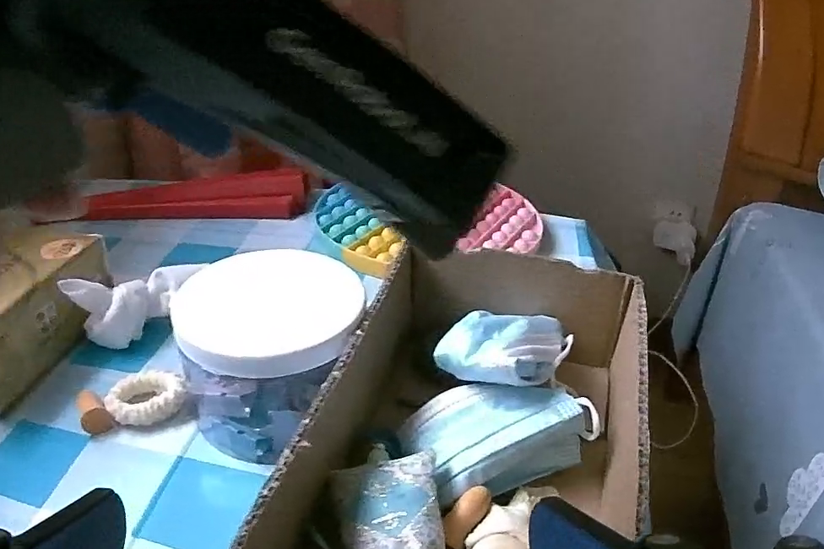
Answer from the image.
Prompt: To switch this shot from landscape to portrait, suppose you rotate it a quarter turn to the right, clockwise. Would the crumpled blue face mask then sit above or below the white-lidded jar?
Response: below

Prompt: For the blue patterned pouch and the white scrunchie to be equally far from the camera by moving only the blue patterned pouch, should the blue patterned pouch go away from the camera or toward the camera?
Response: away from the camera

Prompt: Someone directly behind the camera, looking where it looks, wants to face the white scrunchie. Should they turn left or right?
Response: left

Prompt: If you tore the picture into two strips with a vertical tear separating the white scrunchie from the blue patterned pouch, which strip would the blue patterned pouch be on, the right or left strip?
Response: right

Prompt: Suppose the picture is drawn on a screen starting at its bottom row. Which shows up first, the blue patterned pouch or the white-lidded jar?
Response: the blue patterned pouch

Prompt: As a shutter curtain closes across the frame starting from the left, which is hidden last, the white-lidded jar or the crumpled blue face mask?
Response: the crumpled blue face mask

